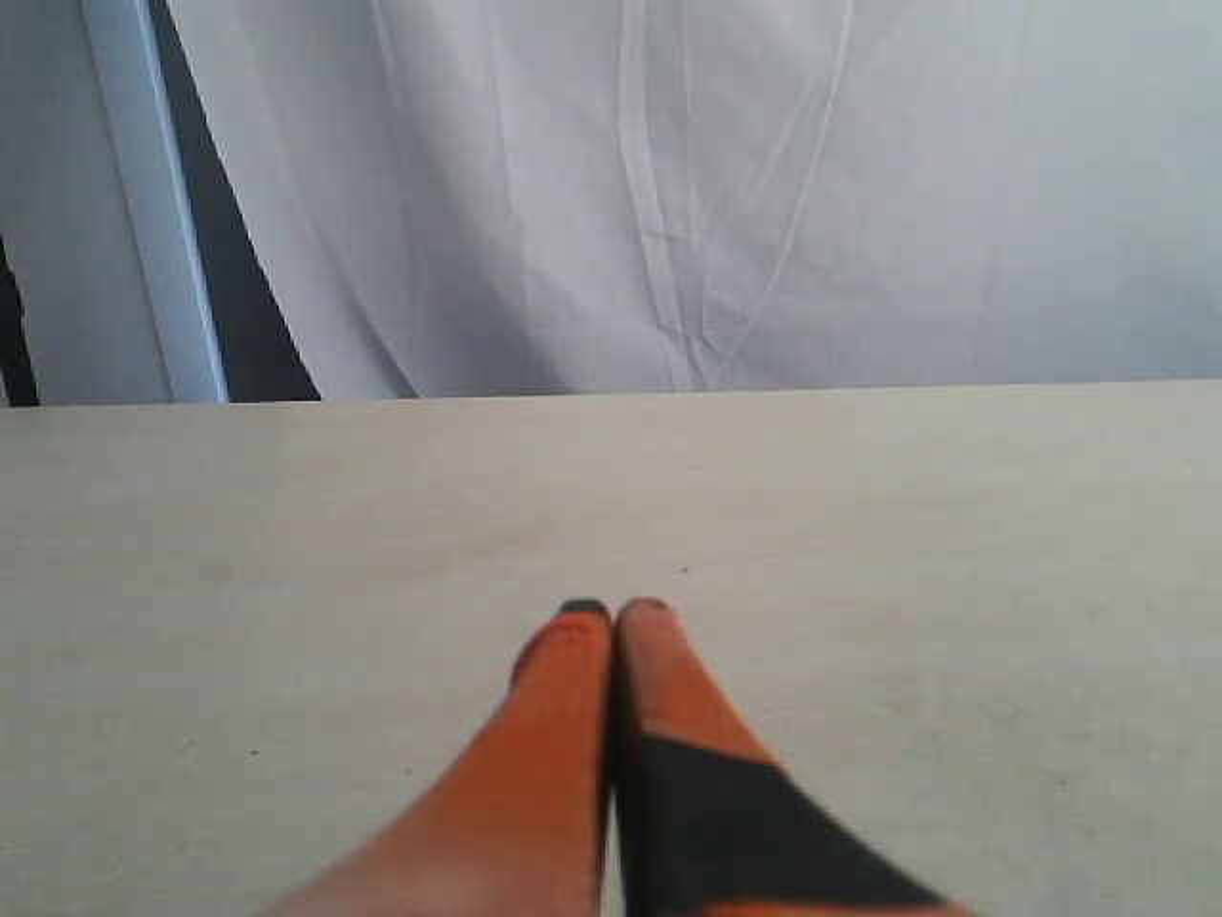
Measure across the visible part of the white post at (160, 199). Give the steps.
Real span ≈ 6.3 cm
Endpoints: (126, 206), (186, 194)
Span in the image = sqrt((186 - 126)^2 + (206 - 194)^2) = 61 px
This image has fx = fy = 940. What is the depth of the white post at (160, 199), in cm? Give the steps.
Distance = focal length * real span / span in the image = 940 * 6.3 / 61 = 97.1 cm
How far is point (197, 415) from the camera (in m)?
0.714
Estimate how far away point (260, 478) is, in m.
0.611
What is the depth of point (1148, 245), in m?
0.784
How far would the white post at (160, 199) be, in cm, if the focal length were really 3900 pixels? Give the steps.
Distance = focal length * real span / span in the image = 3900 * 6.3 / 61 = 402.8 cm
